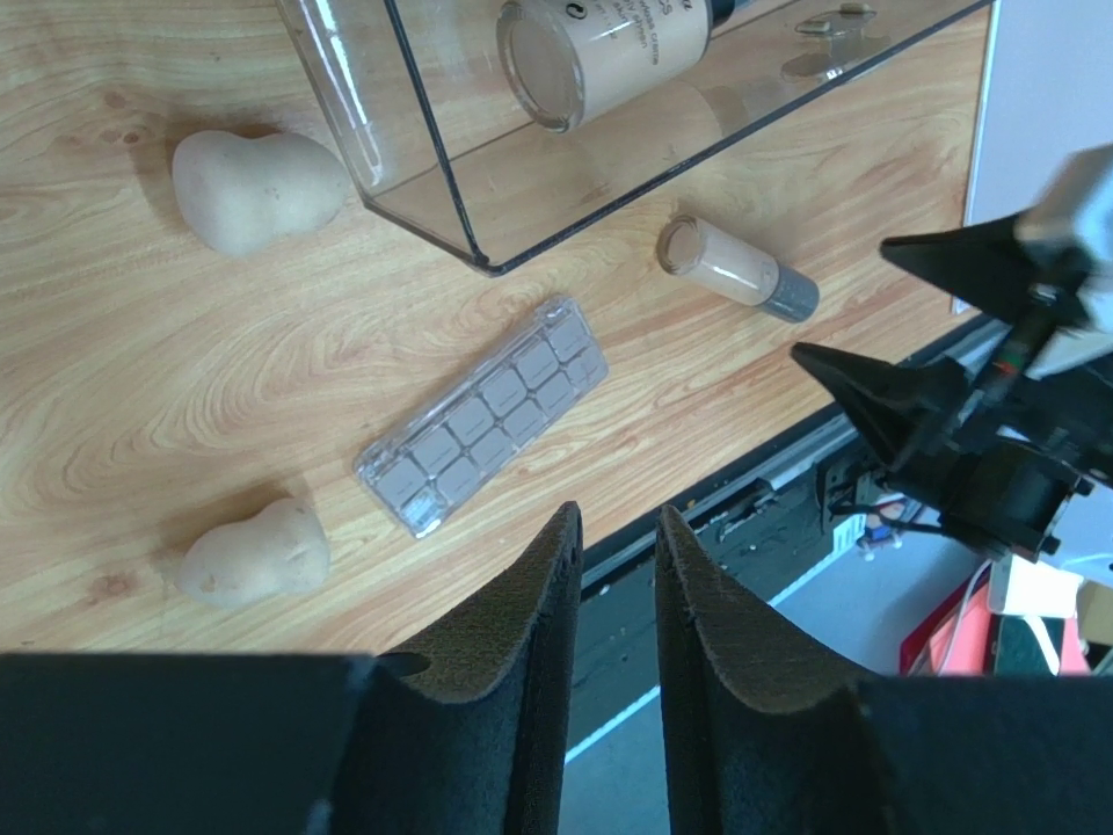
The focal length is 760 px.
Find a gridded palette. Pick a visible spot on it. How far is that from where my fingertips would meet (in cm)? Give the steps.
Where the fingertips would meet: pixel (617, 521), depth ~ 14.9 cm
Gridded palette: pixel (428, 465), depth ~ 34.6 cm
Ahead = object depth - fingertip depth = 34.6 - 14.9 = 19.7 cm
Right of the fingertips ~ -8.8 cm
Down from the fingertips ~ 0.0 cm
Straight-line distance = sqrt(ahead**2 + right**2 + down**2) = sqrt(19.7**2 + (-8.8)**2 + 0.0**2) = 21.6 cm
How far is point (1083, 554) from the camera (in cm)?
51.7
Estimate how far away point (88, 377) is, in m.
0.258
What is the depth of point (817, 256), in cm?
49.0
